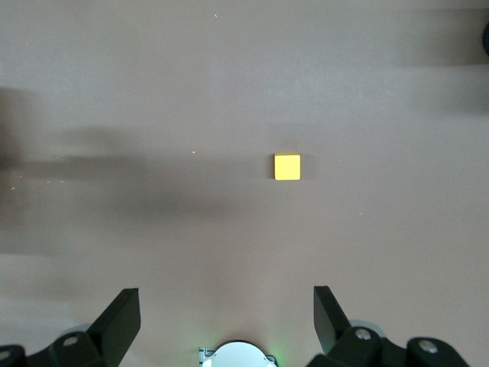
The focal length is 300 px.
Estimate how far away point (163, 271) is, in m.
0.706
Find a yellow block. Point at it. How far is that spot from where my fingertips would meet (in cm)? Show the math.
Where the fingertips would meet: pixel (226, 292), depth ~ 16.4 cm
Yellow block: pixel (287, 162), depth ~ 58.9 cm
Ahead = object depth - fingertip depth = 58.9 - 16.4 = 42.5 cm
Right of the fingertips ~ 9.3 cm
Down from the fingertips ~ -10.4 cm
Total distance = sqrt(ahead**2 + right**2 + down**2) = sqrt(42.5**2 + 9.3**2 + (-10.4)**2) = 44.7 cm
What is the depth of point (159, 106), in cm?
61.9
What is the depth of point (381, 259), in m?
0.666
